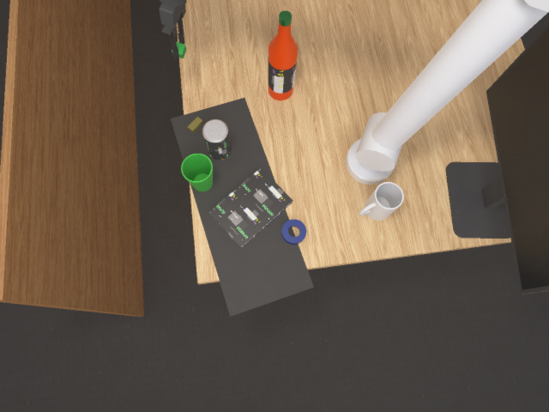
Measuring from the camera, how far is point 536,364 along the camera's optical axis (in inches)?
69.03

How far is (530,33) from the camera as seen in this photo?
225.3 cm

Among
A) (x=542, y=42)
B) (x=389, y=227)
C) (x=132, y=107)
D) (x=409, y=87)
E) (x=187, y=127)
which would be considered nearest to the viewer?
(x=409, y=87)

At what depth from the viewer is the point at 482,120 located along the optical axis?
3.983 feet

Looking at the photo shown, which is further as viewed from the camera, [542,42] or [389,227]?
[389,227]

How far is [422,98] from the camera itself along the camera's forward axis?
2.525 feet

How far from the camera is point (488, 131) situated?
1.204 meters

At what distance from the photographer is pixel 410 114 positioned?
825 mm

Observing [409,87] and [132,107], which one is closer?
[409,87]

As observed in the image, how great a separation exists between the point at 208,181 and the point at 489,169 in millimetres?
784

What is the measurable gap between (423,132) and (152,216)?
1253 millimetres

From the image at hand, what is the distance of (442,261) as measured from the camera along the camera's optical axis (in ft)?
6.146

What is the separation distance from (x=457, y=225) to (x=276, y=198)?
495mm

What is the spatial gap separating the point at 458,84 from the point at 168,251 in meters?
1.463

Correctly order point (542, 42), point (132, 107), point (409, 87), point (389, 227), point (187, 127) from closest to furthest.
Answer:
point (409, 87), point (542, 42), point (389, 227), point (187, 127), point (132, 107)

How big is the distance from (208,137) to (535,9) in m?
0.726

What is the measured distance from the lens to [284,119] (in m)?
1.200

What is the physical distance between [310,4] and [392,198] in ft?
2.290

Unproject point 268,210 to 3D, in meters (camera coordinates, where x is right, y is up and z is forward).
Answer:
(-0.017, -0.013, 1.100)

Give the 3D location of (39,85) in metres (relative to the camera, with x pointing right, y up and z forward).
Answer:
(-0.620, 0.318, 1.083)

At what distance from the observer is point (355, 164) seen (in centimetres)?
112.6

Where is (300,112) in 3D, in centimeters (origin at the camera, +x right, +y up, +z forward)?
(7.7, 27.4, 120.8)
